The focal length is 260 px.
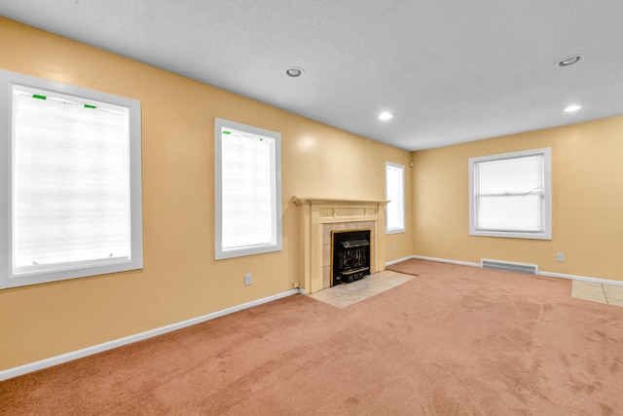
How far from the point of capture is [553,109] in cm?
349

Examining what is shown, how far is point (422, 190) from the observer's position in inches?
233

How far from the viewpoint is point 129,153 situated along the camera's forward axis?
2.30 metres

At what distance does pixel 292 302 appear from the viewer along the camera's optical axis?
3.27 metres

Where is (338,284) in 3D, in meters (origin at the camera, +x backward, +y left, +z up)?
(-3.95, -0.41, -1.19)

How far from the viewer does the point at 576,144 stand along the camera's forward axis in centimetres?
407

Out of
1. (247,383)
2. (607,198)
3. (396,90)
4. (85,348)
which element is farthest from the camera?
(607,198)

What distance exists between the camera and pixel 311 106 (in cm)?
340

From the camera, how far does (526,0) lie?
65.4 inches

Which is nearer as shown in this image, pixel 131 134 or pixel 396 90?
pixel 131 134

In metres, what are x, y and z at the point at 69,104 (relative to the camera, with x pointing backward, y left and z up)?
(-2.09, 1.98, 0.84)

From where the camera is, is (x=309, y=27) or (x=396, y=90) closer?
(x=309, y=27)

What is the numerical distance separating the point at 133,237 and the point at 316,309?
6.74 ft

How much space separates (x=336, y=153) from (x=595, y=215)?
162 inches

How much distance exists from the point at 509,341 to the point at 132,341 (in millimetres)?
3377

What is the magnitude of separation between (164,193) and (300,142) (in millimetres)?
1938

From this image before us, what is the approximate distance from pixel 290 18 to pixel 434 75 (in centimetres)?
161

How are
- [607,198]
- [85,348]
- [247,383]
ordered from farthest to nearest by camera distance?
1. [607,198]
2. [85,348]
3. [247,383]

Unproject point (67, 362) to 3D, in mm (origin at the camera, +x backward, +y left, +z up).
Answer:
(-2002, 1912, -1214)

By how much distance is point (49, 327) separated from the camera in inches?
76.9

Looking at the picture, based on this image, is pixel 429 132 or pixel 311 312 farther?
pixel 429 132

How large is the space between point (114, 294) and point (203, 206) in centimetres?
109

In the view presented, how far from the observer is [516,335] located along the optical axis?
2377mm
